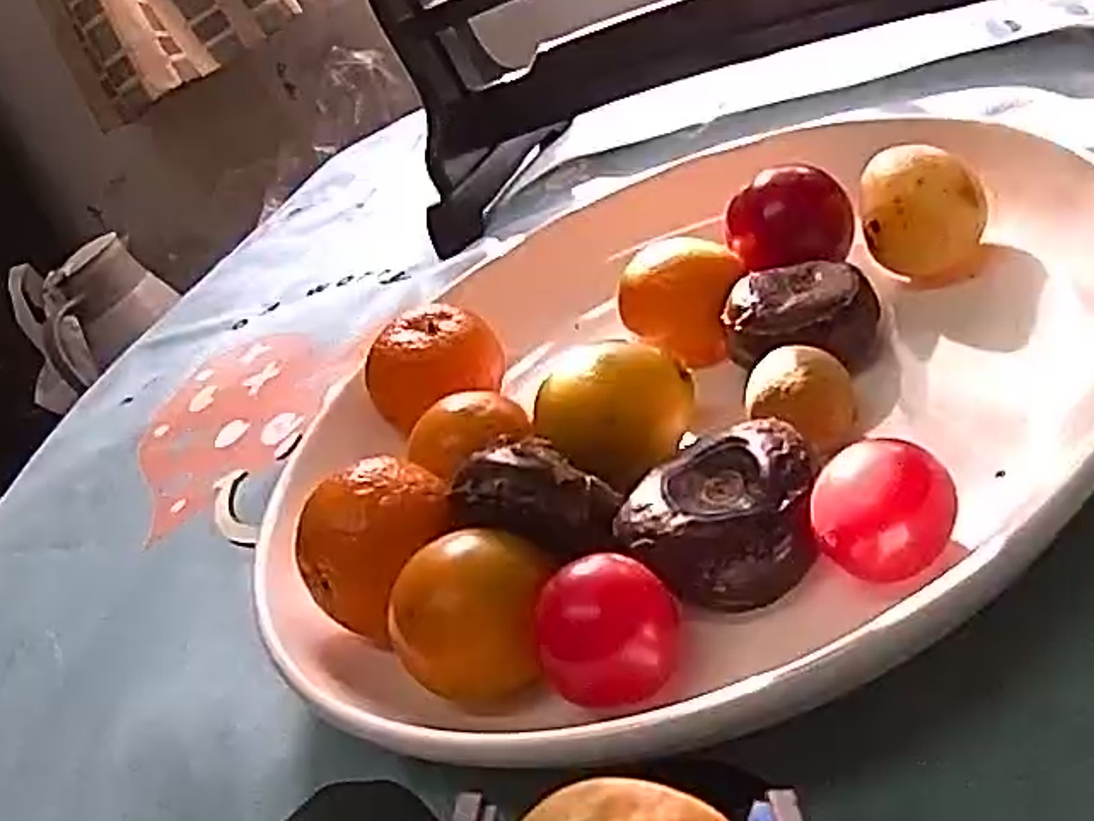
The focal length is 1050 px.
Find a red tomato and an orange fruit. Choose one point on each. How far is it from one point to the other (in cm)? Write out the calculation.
Red tomato: at (879, 506), depth ~ 20.0 cm
Orange fruit: at (367, 514), depth ~ 24.6 cm
Offset in the image plane ~ 11.2 cm
Depth offset = 24.6 - 20.0 = 4.6 cm
Total distance = sqrt(offset in the image plane**2 + depth offset**2) = sqrt(11.2**2 + 4.6**2) = 12.1 cm
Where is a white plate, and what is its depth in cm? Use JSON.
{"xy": [1021, 374], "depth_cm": 24.3}
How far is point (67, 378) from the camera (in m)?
1.064
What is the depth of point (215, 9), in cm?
105.5
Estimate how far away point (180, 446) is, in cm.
43.8
